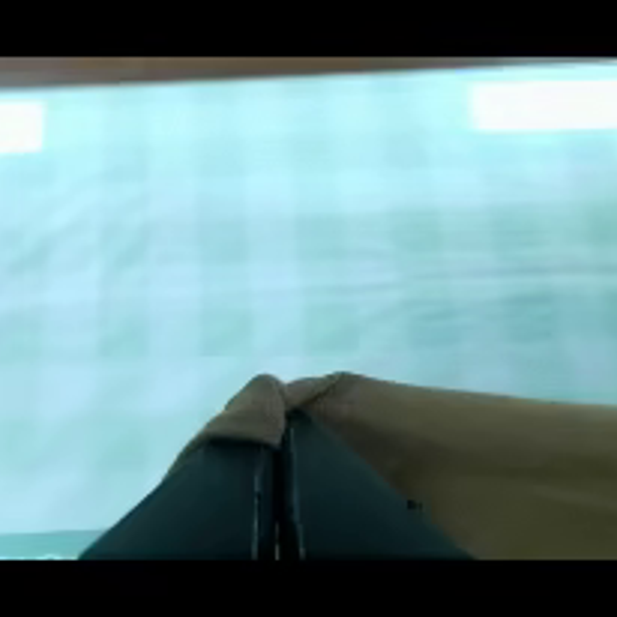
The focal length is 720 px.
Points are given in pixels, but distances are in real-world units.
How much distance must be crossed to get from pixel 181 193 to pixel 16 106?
0.168 metres

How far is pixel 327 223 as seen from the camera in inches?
23.27

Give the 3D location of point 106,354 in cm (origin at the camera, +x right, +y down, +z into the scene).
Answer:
(-15.2, 3.5, 53.8)

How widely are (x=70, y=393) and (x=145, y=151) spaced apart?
213 millimetres

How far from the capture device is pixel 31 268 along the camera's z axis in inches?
22.08

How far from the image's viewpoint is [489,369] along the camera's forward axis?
54.1 cm

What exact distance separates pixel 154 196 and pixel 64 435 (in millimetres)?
204

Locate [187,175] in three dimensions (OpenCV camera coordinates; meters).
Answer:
(-0.100, -0.110, 0.594)

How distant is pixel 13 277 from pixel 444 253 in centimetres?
34.0

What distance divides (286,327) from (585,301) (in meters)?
0.233

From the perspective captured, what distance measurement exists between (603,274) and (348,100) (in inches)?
10.03

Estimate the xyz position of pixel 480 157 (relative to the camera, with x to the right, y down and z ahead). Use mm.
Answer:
(146, -128, 615)

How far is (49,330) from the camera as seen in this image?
54.3cm

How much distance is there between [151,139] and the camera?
23.84 inches

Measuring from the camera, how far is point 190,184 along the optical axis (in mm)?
591

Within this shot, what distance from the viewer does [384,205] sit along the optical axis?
59.8 centimetres

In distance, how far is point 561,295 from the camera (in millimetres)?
566

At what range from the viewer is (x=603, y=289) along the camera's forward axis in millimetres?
569
